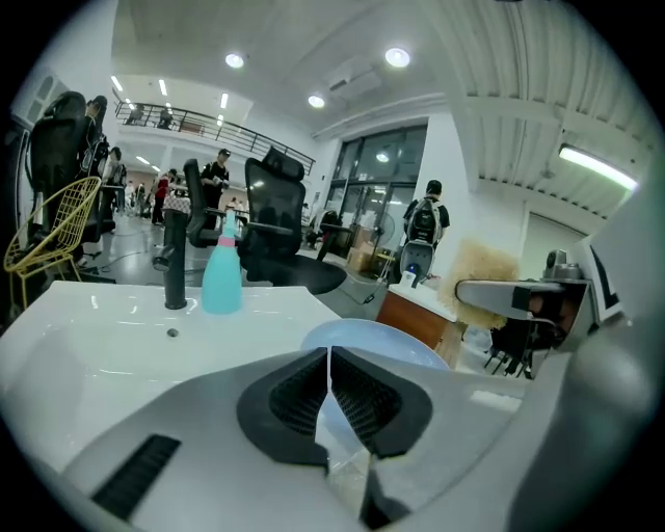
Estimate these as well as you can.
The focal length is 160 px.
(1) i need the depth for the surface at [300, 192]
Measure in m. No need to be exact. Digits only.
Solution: 1.12
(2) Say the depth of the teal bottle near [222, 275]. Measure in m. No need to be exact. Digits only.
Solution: 0.26
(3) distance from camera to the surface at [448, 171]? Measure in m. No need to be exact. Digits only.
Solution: 2.51
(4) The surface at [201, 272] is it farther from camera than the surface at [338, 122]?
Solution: No.
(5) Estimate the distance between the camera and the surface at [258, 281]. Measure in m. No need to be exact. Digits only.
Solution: 0.70
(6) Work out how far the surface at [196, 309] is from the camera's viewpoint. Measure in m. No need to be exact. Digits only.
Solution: 0.25
